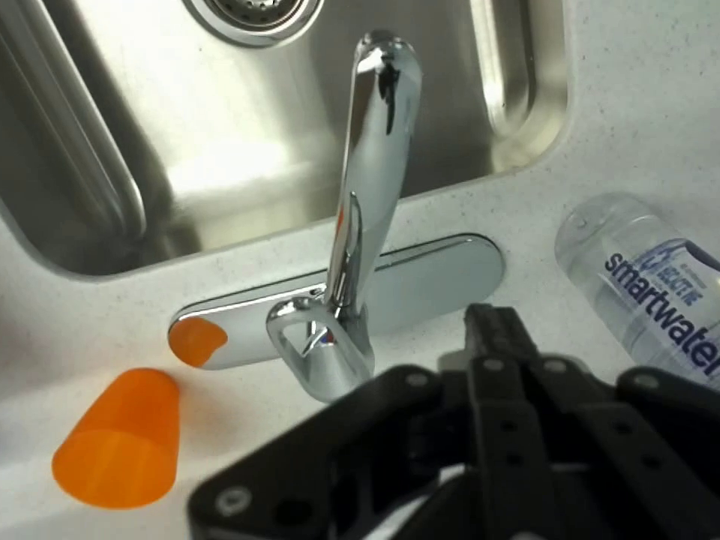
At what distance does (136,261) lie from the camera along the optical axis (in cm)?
46.3

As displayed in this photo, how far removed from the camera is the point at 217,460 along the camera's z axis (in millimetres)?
496

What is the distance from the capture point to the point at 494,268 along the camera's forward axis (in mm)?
405

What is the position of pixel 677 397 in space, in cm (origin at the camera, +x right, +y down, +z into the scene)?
(6.5, 2.6, 11.0)

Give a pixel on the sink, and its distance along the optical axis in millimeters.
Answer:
[243,98], 493 millimeters

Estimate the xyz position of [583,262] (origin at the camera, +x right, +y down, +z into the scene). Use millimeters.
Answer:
(155, -5, 374)

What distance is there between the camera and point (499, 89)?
47.4 cm

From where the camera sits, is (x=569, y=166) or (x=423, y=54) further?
(x=423, y=54)

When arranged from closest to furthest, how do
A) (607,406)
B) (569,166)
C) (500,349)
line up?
(607,406), (500,349), (569,166)

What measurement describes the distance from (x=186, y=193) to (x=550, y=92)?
13.07 inches

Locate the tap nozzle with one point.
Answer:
(378, 149)

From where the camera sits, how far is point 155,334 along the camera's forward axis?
424 mm

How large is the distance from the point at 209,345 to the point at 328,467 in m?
0.346

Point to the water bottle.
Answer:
[679,307]

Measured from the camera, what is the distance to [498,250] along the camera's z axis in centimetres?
40.0

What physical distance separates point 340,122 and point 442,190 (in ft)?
0.533

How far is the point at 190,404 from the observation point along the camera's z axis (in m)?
0.459

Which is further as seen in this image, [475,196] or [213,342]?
[213,342]

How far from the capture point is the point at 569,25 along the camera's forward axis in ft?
1.102

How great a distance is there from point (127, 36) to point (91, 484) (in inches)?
13.54
